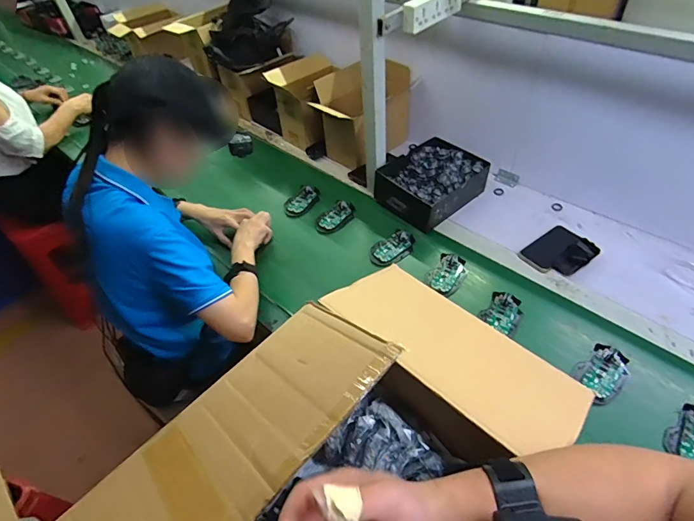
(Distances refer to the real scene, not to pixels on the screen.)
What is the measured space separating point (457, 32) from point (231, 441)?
989 mm

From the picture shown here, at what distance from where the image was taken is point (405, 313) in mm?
574

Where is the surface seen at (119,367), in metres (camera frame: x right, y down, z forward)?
(-0.571, 0.270, 1.038)

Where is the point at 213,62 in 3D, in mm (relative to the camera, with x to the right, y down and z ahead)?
(-427, -634, 1322)

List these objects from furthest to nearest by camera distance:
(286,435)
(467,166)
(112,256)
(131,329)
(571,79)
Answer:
(467,166) > (571,79) > (131,329) > (112,256) > (286,435)

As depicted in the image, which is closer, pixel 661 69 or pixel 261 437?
pixel 261 437

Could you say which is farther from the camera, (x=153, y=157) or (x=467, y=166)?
(x=467, y=166)

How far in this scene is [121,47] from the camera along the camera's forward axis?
1870 mm

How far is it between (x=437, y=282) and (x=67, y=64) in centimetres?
200.3

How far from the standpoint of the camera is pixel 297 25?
1.341 meters

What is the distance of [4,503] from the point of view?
0.756 m

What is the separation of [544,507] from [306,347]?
28.0 cm

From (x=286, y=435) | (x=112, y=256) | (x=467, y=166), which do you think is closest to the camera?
(x=286, y=435)

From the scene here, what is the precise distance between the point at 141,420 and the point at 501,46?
1.552m

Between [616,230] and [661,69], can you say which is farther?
[616,230]

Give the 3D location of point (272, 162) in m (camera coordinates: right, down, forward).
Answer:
(-0.225, -0.296, 1.247)

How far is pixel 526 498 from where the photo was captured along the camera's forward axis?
343 millimetres

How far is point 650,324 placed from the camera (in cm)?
77.7

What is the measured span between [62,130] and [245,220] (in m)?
0.916

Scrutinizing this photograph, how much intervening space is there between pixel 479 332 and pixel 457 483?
0.259m

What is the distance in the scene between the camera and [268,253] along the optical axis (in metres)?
0.993

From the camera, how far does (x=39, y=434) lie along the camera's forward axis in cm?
182.8

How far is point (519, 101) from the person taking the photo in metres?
1.024
